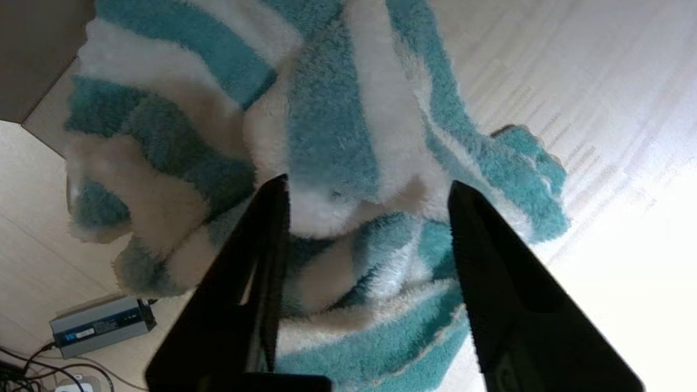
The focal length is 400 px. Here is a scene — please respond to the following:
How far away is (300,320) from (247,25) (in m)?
0.157

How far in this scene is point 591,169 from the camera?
253 mm

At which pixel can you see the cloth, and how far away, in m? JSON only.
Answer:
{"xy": [332, 133], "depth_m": 0.144}

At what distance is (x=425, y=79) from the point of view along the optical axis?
216 mm

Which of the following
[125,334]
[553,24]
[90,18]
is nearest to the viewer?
[90,18]

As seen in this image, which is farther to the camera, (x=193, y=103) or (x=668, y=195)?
(x=668, y=195)

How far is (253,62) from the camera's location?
215 mm

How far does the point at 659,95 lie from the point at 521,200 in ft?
0.452

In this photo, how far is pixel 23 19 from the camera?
167 millimetres

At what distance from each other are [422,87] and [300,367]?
15.8cm

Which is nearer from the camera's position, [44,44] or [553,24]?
[44,44]

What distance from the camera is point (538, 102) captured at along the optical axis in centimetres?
24.6

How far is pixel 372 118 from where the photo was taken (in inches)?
5.78

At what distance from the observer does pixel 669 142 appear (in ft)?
0.853

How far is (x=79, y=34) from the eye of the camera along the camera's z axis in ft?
0.663

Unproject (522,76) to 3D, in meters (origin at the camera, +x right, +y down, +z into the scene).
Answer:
(0.104, -0.072, 0.243)

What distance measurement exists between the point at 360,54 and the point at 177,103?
99 millimetres

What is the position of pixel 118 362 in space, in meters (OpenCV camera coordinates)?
(-0.568, 0.412, 0.943)
